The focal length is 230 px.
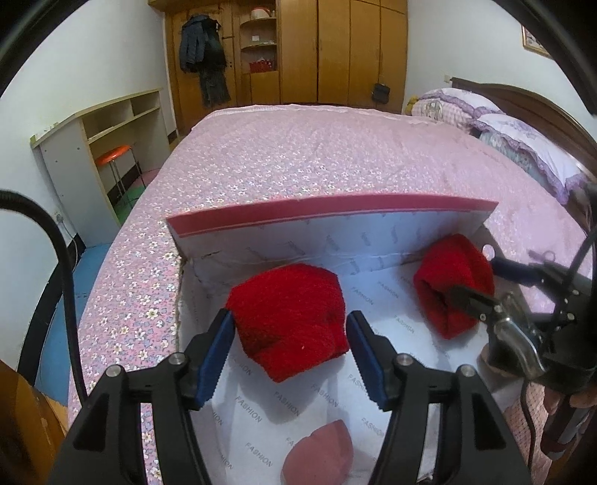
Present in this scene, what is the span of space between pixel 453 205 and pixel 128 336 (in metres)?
0.290

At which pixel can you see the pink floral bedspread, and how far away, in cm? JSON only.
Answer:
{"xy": [299, 157], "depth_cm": 42.6}

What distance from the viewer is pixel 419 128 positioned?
0.830m

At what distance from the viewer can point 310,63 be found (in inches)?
72.63

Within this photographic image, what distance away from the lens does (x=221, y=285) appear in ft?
0.544

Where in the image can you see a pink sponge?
(317, 455)

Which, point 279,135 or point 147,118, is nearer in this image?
point 279,135

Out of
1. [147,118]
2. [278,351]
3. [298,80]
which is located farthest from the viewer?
[298,80]

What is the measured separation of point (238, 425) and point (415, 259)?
21.1 cm

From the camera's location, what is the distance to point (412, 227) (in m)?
0.155

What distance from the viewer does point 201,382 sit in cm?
6.6

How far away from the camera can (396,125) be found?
0.799 m

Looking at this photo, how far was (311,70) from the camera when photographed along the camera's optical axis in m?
1.902

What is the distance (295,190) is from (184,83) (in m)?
3.247

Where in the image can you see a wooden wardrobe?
(335, 48)

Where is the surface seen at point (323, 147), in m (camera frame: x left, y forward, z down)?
(-0.079, 0.476, -0.244)

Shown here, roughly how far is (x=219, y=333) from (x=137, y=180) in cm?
209.0

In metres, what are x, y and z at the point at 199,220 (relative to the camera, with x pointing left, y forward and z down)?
(0.047, 0.113, -0.018)

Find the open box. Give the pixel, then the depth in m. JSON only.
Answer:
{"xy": [335, 238], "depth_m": 0.149}

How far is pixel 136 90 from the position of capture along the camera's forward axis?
1.424 metres

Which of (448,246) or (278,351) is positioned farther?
(448,246)
